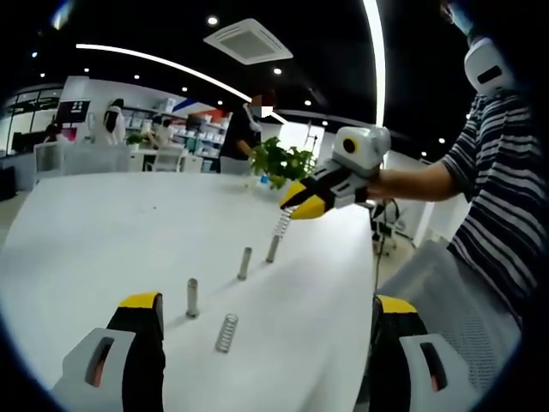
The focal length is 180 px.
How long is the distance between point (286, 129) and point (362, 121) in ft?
7.909

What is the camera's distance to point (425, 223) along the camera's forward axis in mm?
3302

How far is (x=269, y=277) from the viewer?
31.2 cm

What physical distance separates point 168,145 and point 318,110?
12.682 ft

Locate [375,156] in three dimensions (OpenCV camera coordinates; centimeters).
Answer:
(15.0, -8.1, 22.4)

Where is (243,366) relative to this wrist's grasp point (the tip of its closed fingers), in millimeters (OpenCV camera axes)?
(-33, 102, 21)

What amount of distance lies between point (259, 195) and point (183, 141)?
3725 mm

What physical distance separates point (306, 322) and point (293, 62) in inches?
145.97

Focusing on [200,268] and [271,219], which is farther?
[271,219]

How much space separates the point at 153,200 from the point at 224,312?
477 millimetres

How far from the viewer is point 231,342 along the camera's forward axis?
164mm

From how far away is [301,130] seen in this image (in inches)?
203.29

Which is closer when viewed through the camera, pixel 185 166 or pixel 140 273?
pixel 140 273

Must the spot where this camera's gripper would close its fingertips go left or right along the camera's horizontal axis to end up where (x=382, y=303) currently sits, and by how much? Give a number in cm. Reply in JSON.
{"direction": "right", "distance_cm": 6.3}

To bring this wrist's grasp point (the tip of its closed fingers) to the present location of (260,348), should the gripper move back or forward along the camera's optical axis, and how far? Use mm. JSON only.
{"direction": "forward", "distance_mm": 50}

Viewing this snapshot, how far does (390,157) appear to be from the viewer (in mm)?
4025

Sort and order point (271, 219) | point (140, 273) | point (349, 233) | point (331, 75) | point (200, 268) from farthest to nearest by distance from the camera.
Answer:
point (331, 75) > point (349, 233) > point (271, 219) > point (200, 268) > point (140, 273)

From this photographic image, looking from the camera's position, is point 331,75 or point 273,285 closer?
point 273,285

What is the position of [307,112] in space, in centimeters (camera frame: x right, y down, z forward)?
(100.0, -280.2, 445.3)

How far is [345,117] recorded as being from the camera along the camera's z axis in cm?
404.4

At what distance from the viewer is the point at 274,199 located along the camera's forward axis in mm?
960

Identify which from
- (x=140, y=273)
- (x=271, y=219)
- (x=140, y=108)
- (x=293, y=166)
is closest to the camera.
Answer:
(x=140, y=273)

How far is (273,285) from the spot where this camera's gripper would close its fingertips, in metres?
0.188

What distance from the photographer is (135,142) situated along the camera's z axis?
235.6cm

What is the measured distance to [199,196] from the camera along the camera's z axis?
67.9 centimetres

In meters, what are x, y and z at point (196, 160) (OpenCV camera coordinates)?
(-1.393, -0.966, 3.052)
